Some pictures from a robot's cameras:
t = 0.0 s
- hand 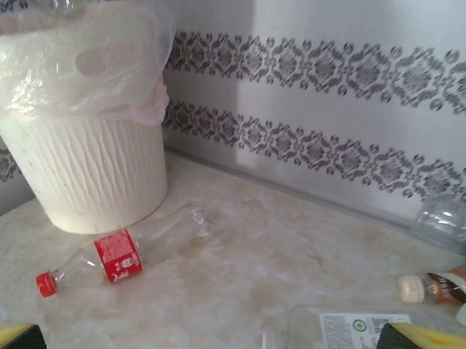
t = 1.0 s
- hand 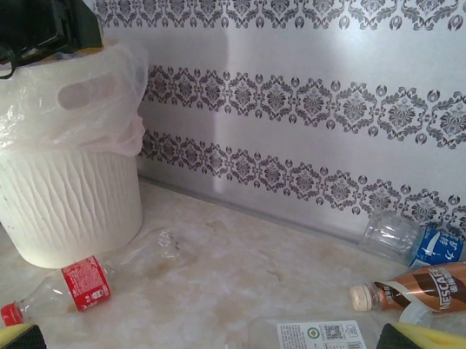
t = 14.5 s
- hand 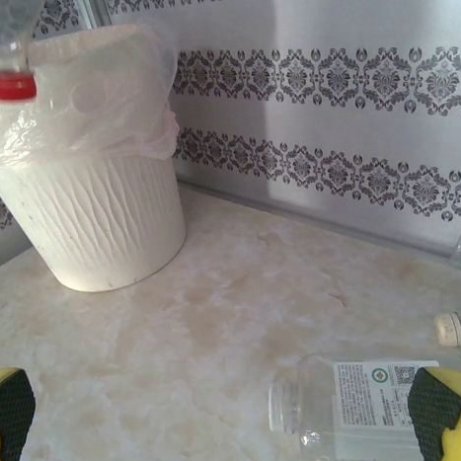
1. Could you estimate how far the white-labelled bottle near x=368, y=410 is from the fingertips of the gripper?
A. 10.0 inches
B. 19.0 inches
A
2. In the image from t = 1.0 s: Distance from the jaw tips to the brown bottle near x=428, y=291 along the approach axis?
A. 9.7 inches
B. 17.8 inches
A
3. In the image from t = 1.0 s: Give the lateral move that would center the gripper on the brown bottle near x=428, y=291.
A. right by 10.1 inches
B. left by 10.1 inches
A
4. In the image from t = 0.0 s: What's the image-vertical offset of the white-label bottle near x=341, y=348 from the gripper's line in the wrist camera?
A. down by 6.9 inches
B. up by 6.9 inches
A
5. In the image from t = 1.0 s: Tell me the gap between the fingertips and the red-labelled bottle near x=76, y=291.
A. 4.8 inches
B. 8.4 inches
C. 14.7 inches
C
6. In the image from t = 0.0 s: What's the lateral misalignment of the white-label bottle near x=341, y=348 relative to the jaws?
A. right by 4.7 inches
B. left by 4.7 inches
A
